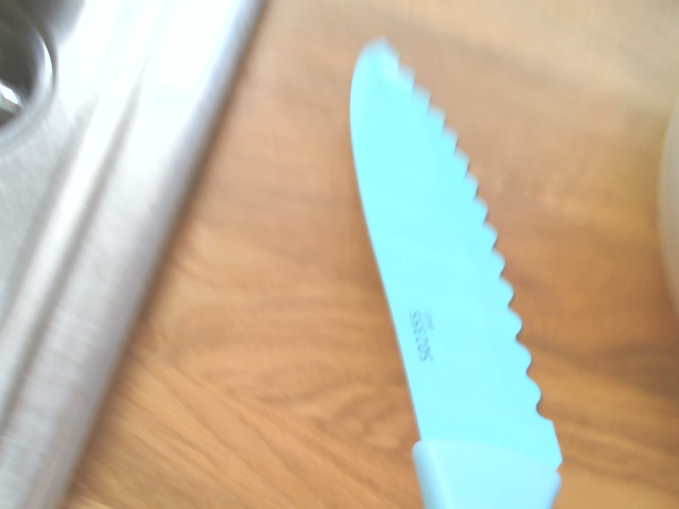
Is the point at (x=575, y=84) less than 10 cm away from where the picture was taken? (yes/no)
no
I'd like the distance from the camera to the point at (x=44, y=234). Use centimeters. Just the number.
22.0
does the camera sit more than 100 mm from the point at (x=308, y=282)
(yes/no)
yes
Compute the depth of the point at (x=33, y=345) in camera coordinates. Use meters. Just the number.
0.213
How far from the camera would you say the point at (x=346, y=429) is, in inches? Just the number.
8.7
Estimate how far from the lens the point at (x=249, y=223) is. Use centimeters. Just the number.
22.6
